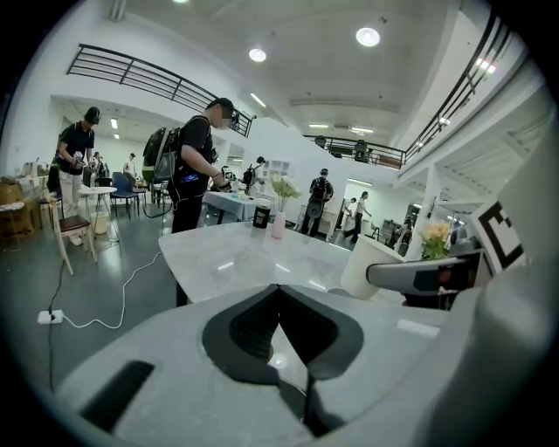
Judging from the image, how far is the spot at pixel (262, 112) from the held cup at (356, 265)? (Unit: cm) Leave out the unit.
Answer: 726
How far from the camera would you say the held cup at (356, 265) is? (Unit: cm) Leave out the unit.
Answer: 15
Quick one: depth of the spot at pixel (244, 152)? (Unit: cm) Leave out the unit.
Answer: 464
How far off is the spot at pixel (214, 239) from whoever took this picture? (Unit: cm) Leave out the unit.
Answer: 46
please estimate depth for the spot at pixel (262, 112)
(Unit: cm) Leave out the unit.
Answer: 519
